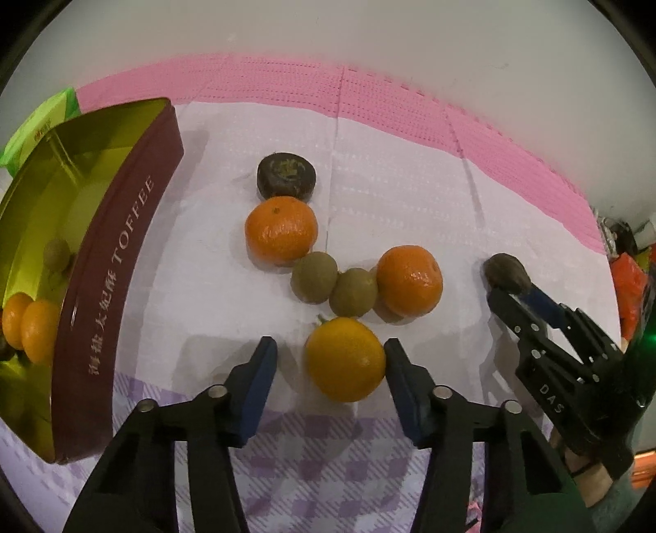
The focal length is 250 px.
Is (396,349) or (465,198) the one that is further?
(465,198)

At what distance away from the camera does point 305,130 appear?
0.193 meters

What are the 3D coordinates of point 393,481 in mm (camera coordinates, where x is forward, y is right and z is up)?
(109, 38, -121)

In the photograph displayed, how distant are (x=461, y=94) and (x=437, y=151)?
17.2 centimetres

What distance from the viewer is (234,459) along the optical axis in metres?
0.097

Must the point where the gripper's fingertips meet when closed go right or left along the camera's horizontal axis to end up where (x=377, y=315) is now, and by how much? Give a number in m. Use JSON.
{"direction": "right", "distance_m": 0.029}

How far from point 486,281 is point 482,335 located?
0.046 m

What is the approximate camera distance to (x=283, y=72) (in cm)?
22.9

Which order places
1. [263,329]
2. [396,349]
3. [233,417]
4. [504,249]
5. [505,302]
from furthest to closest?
[504,249] > [505,302] > [263,329] > [396,349] > [233,417]

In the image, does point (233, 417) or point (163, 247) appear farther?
point (163, 247)

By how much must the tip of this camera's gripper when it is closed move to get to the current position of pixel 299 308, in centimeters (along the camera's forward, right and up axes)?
(0.6, -1.6, 1.8)

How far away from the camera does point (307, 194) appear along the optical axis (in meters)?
0.156

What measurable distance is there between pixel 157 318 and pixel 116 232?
0.053m

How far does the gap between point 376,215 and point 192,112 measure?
20.4 cm

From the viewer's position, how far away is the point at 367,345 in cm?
10.5

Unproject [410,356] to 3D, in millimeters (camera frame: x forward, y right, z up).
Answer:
(141, 49, -47)

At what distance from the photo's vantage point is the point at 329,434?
0.114 meters

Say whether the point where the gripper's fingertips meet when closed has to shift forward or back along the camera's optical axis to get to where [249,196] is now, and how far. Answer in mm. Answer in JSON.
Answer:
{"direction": "forward", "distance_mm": 26}

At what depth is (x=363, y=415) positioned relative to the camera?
122 mm

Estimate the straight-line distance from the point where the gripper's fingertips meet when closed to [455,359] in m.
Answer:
0.088

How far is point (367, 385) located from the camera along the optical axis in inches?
3.99

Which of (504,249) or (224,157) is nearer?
(224,157)

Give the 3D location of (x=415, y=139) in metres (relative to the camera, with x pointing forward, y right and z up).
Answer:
(0.226, 0.091, 0.145)

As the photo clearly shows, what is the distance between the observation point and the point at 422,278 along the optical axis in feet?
0.403

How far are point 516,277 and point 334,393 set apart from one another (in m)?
0.151

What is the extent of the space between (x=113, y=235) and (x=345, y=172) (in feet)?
0.538

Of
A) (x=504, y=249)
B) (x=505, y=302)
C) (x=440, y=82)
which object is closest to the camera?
(x=505, y=302)
